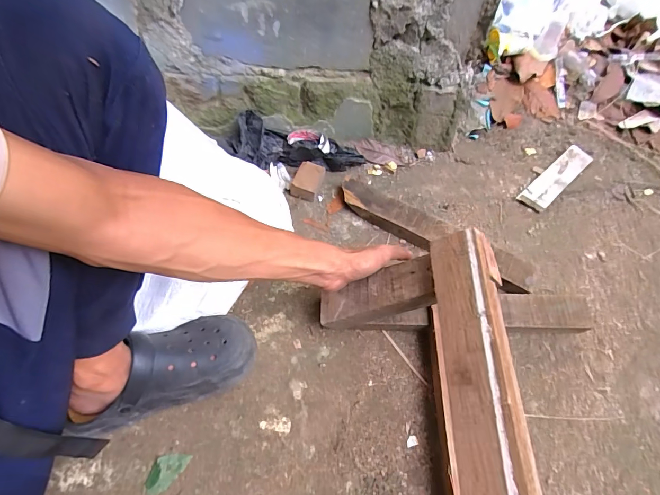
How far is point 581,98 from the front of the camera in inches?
36.81

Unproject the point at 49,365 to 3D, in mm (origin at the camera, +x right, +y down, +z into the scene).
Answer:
(-259, 109, 336)

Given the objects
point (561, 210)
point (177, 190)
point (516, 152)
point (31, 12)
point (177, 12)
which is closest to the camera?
point (31, 12)

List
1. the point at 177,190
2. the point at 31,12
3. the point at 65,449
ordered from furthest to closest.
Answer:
the point at 65,449 → the point at 177,190 → the point at 31,12

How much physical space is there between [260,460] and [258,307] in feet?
0.754

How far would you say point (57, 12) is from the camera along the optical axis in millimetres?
239

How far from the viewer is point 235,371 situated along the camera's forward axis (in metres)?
0.507

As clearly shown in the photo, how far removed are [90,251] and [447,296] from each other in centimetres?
33.8

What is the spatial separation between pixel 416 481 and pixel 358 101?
684 millimetres

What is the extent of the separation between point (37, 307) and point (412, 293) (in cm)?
38.2

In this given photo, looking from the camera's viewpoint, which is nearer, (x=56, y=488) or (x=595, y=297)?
(x=56, y=488)

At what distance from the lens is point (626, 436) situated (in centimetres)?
55.6

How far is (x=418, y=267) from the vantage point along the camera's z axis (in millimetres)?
463

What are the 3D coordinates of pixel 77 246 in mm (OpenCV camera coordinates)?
(-181, -1, 261)

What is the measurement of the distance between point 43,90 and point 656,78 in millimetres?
1272

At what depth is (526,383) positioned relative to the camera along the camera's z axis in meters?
0.589

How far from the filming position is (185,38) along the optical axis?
67.0 centimetres

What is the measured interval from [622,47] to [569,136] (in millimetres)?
335

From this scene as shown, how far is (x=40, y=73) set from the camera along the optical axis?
0.240 meters

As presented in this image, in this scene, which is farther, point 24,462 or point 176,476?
point 176,476

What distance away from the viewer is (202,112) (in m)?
0.777

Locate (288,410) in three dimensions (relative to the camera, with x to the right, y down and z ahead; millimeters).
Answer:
(-62, 247, 553)

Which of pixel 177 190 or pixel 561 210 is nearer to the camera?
pixel 177 190
